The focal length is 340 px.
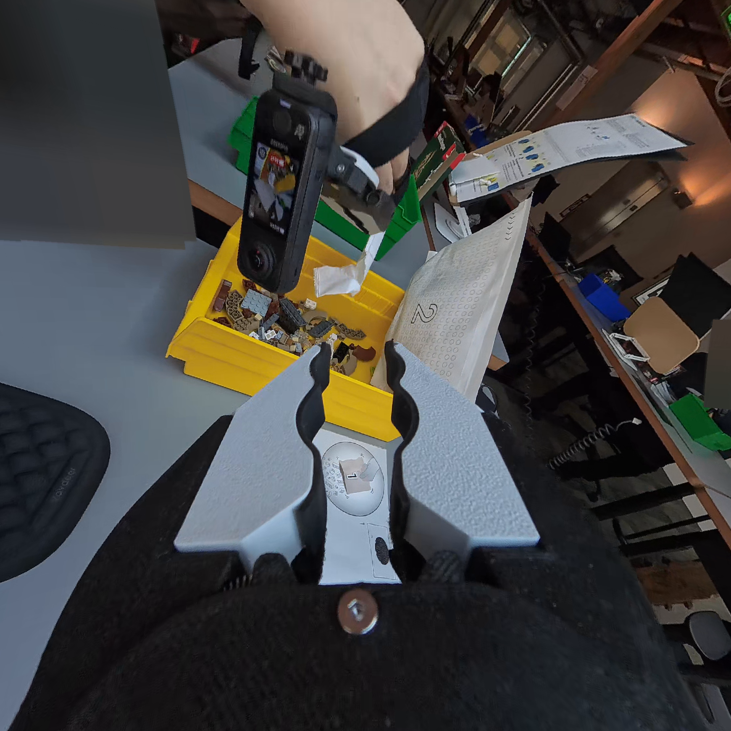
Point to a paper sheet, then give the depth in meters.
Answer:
(571, 151), 0.769 meters

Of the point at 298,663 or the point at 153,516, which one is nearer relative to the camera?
the point at 298,663

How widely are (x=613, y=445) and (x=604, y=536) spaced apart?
2.084m

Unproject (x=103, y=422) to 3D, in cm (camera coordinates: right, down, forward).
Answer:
(-22.2, 4.9, 28.3)

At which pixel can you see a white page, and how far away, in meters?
(353, 496), 0.378 meters

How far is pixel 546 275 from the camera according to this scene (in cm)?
214.2

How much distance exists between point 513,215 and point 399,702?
0.423m

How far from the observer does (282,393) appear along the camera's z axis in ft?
0.335

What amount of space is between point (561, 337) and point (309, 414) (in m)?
2.502

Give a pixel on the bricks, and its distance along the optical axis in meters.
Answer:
[283,317], 0.464 meters

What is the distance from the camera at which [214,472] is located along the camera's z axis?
0.077 meters

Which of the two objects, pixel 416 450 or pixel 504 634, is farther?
pixel 416 450

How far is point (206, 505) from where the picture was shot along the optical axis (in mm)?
69

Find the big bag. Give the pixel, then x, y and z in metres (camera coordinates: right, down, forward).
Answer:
(453, 317), at (0.100, -0.053, 0.392)

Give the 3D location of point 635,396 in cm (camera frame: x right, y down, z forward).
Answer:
(114.4, 13.6, 144.1)

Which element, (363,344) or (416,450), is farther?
(363,344)

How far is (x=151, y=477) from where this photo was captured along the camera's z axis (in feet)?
0.921

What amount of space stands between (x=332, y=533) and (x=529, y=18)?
24.396 feet

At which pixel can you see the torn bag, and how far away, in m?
(344, 274), 0.421 m

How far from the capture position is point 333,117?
0.654ft

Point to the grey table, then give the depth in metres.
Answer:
(91, 322), 0.326 metres

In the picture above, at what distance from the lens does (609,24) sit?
183.20 inches

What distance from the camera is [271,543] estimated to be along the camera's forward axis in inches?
2.54
